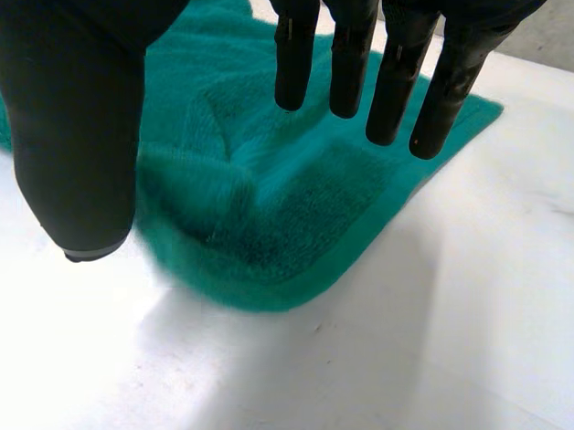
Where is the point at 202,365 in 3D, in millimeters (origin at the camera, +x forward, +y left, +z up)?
(139, 33, -58)

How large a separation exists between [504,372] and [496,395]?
13mm

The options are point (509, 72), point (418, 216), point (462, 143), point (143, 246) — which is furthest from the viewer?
point (509, 72)

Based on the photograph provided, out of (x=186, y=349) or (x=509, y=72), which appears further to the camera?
(x=509, y=72)

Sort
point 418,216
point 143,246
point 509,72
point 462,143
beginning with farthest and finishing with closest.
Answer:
point 509,72 > point 462,143 > point 418,216 > point 143,246

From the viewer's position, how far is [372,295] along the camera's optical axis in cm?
17.3

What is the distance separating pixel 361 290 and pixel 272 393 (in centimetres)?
6.4

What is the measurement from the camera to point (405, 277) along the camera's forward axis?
183 millimetres

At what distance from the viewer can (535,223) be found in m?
0.228

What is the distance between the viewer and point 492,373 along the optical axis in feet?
0.494

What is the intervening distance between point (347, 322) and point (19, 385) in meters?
0.126

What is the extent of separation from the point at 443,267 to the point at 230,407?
128 mm

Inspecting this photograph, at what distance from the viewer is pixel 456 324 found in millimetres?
167

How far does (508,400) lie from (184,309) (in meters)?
0.137

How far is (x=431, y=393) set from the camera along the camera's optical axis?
0.142 m

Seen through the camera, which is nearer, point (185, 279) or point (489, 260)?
point (185, 279)

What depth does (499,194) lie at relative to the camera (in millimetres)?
247

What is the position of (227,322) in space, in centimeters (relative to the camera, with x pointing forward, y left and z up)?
(15.3, 2.5, -4.6)

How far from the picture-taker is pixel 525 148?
30.2 cm

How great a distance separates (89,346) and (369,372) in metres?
0.111

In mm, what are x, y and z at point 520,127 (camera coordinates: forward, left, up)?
(331, -217, 81)

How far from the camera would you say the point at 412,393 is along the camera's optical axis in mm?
141
